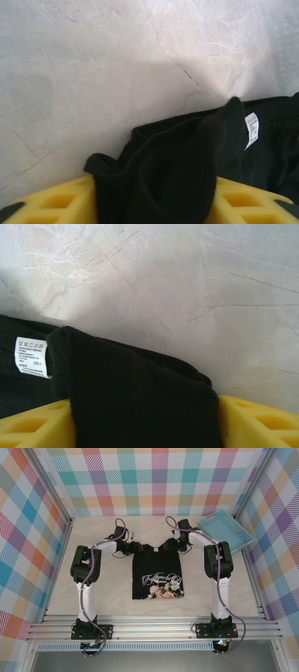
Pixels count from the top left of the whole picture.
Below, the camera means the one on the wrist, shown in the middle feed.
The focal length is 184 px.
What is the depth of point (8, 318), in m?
0.14
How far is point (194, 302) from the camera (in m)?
0.09
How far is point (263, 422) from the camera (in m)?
0.07
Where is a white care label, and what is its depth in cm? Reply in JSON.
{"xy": [32, 357], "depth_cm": 12.3}
